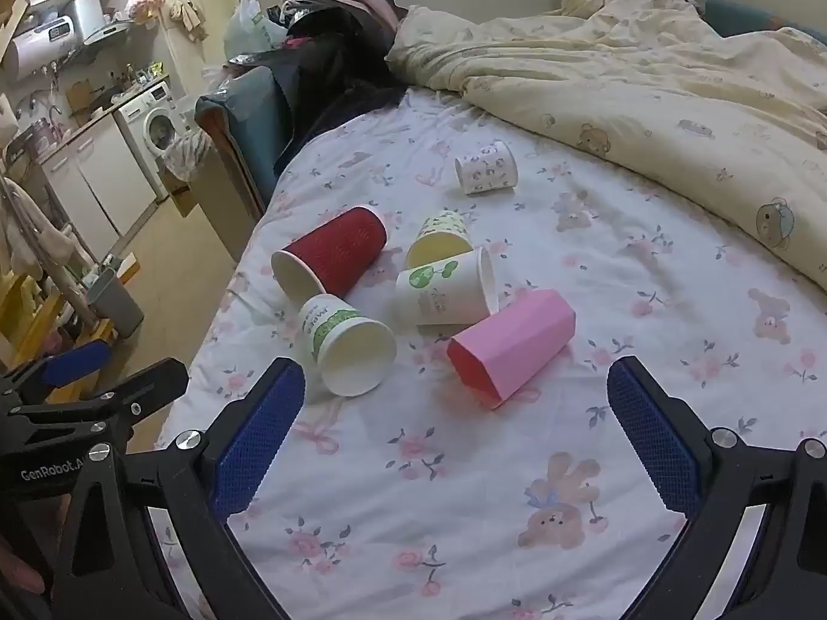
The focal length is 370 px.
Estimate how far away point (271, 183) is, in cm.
60.8
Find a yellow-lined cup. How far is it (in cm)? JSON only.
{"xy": [441, 238], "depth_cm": 34.5}
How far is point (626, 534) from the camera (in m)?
0.17
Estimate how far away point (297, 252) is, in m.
0.34
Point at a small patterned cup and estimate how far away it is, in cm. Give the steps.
Position in the image: (486, 168)
Edges: (458, 180), (514, 160)
Apparent size = √((514 − 458)² + (180 − 160)²) = 59 px
True size ≈ 7.8 cm
Distance = focal length × true size / apparent size = 370 × 7.8 / 59 = 48.9 cm
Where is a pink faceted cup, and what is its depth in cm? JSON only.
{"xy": [508, 345], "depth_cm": 25.7}
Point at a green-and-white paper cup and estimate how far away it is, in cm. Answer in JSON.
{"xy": [348, 345], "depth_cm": 28.2}
